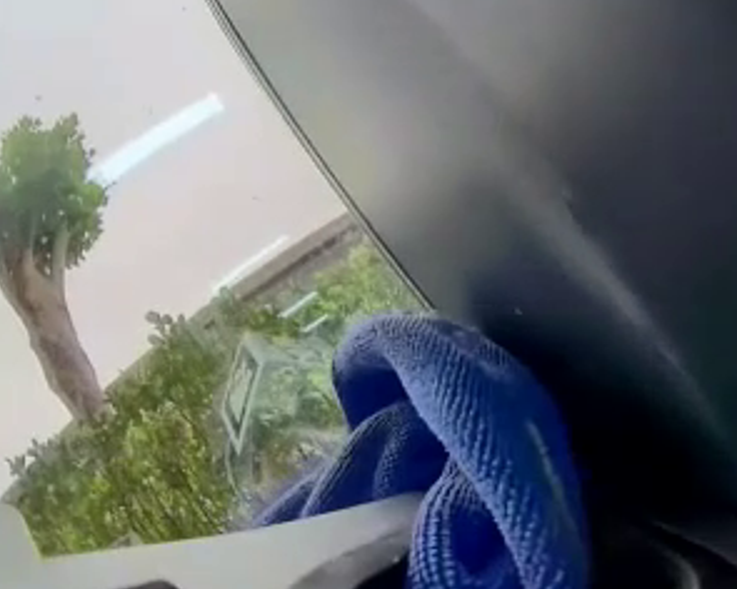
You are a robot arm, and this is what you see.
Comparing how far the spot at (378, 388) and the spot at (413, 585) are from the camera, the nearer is the spot at (413, 585).
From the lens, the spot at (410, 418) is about 10.5 cm away.
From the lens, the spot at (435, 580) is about 6.3 cm away.
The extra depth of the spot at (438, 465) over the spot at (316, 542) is 2.4 cm.
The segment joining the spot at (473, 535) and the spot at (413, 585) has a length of 1.6 cm.
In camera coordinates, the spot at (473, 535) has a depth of 6.7 cm.
